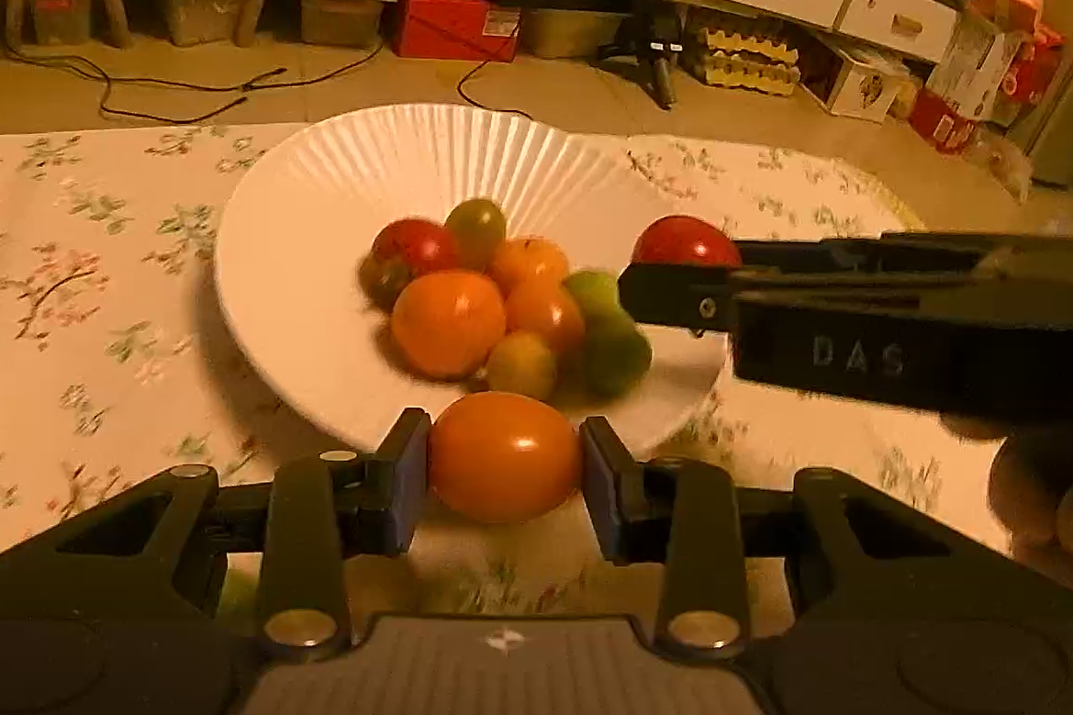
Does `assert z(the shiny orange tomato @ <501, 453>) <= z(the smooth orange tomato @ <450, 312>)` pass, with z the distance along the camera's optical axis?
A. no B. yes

B. yes

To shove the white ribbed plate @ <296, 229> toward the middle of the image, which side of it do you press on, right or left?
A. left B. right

A. left

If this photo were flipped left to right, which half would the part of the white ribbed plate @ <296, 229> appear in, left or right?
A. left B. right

B. right

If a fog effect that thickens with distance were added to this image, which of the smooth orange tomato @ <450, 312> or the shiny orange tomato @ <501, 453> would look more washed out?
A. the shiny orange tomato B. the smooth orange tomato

B. the smooth orange tomato

